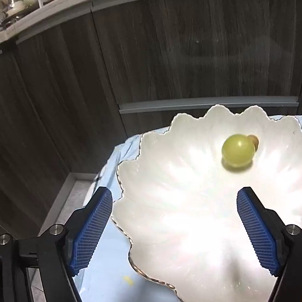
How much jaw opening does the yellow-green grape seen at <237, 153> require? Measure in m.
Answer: Measured across, the yellow-green grape seen at <237, 153> comes to 0.047 m.
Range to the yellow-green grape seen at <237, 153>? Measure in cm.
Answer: The yellow-green grape seen at <237, 153> has a depth from the camera of 26.3 cm.
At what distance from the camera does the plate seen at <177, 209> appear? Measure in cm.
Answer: In camera coordinates, the plate seen at <177, 209> has a depth of 25.0 cm.
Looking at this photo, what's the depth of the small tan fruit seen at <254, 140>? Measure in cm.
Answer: Looking through the camera, the small tan fruit seen at <254, 140> is about 28.1 cm away.
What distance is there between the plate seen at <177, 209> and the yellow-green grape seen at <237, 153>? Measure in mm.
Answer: Going straight from the plate seen at <177, 209> to the yellow-green grape seen at <237, 153> covers 110 mm.
